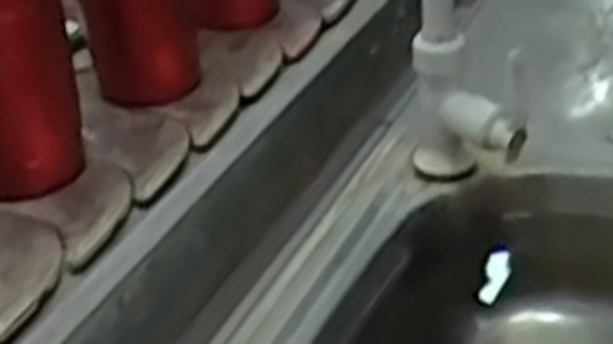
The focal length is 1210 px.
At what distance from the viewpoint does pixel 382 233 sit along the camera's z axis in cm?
74.6

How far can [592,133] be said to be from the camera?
2.663ft

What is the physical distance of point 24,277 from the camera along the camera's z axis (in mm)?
689

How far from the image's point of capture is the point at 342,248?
2.421 feet

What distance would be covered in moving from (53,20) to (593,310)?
0.377m

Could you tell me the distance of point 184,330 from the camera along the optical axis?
0.716 metres

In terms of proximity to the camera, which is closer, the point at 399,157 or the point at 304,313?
the point at 304,313

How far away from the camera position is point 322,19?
3.324 feet

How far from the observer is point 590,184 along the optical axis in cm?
78.7

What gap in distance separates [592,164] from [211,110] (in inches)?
10.50

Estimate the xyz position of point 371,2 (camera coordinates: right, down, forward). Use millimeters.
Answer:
(56, -145, 1031)

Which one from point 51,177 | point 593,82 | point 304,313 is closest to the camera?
point 304,313

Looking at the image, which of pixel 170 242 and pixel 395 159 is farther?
pixel 395 159

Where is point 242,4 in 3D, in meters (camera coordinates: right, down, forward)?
(-0.053, -0.140, 1.007)

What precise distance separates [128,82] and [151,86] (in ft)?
0.058

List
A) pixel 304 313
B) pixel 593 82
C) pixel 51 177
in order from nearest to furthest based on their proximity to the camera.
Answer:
pixel 304 313 < pixel 51 177 < pixel 593 82

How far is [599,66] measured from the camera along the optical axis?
3.091 ft

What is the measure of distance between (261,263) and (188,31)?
203 millimetres

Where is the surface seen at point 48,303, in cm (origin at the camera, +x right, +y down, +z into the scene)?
(-13.9, 7.0, 67.2)

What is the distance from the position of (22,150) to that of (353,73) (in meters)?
0.295

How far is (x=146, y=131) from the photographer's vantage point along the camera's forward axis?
0.846 metres

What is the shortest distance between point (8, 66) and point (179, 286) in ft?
0.570
